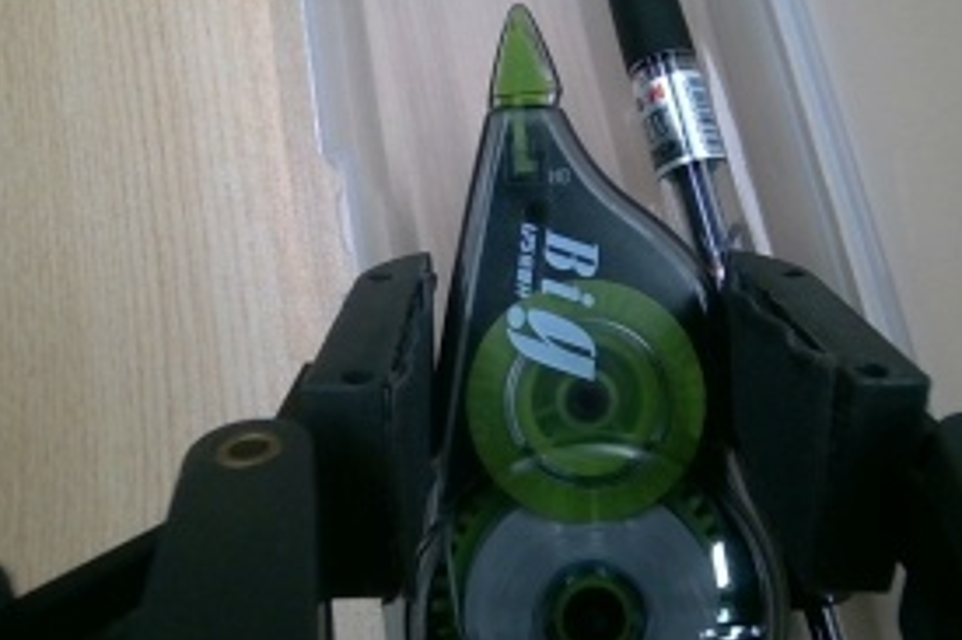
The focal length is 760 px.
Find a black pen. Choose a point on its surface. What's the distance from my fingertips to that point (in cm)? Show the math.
Where the fingertips would meet: pixel (573, 302), depth ≈ 11.2 cm
Black pen: pixel (687, 145), depth ≈ 11.9 cm
Forward = object depth - fingertip depth = 11.9 - 11.2 = 0.7 cm
Right of the fingertips ≈ 1.8 cm
Down from the fingertips ≈ -2.4 cm
Straight-line distance = √(forward² + right² + down²) = √(0.7² + 1.8² + (-2.4)²) = 3.1 cm
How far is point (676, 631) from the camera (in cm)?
8.5
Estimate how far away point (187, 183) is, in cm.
13.5
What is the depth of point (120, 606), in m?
0.061
